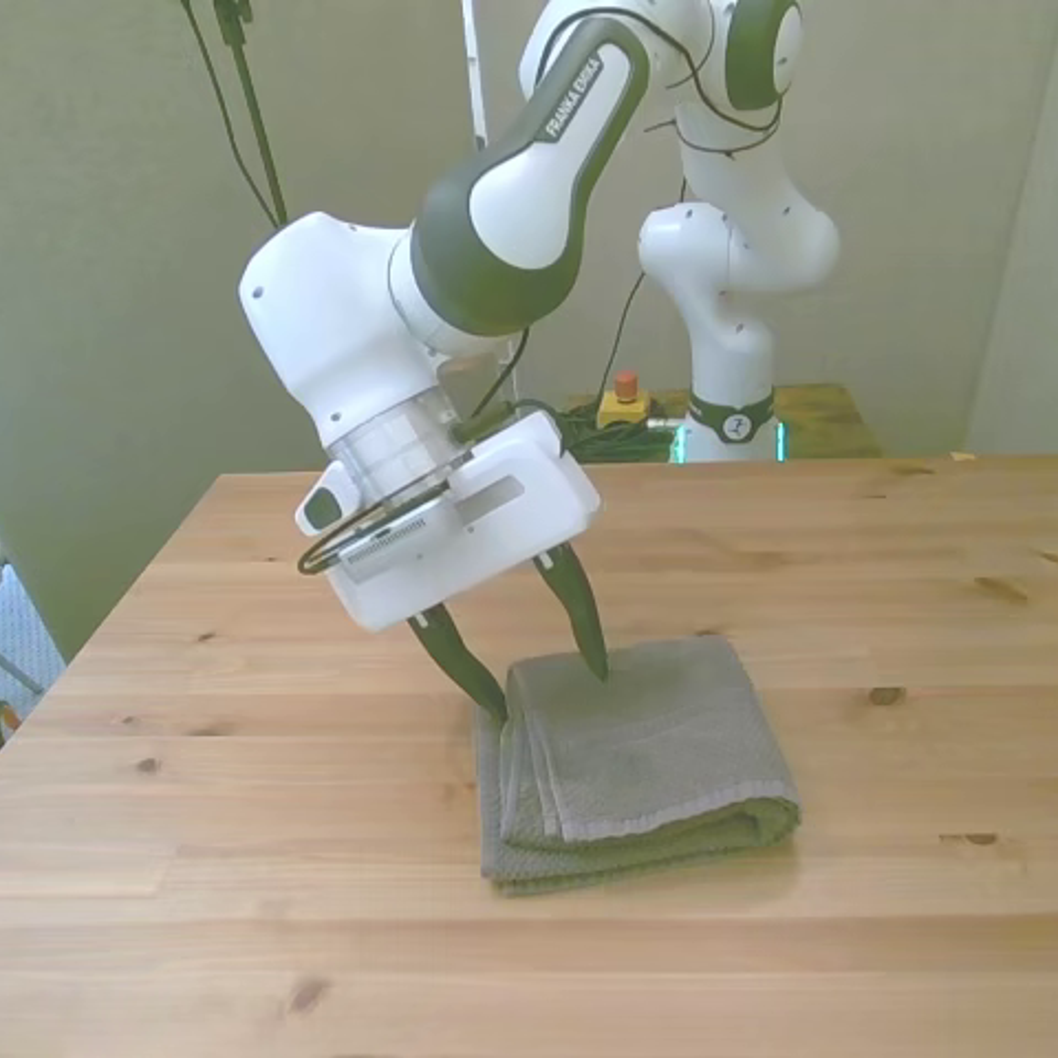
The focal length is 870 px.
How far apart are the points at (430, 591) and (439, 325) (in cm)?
17.8
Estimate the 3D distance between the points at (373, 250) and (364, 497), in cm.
16.2
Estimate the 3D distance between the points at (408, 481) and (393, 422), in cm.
3.8
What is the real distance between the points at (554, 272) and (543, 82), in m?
0.14
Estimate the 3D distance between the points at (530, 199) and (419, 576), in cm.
25.3
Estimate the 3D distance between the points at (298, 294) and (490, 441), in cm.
14.3
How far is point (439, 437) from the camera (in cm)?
54.9
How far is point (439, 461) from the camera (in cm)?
54.7
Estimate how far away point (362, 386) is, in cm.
53.2
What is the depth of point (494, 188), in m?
0.49
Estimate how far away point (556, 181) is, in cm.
52.1
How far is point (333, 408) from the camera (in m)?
0.54
